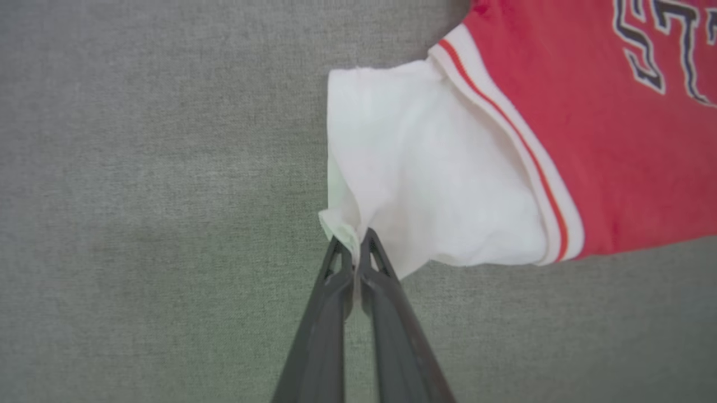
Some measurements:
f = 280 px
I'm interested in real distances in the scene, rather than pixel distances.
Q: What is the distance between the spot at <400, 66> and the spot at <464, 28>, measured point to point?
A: 3.5 cm.
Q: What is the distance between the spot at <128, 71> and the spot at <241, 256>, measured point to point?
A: 11.0 cm.
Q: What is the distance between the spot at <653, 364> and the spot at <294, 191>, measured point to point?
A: 21.6 cm.
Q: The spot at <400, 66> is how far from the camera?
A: 13.1 cm.
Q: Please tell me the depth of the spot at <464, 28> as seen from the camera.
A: 12.7 cm.
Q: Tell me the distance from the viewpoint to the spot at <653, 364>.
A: 13.9 cm.
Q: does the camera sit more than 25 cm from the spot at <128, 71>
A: No.
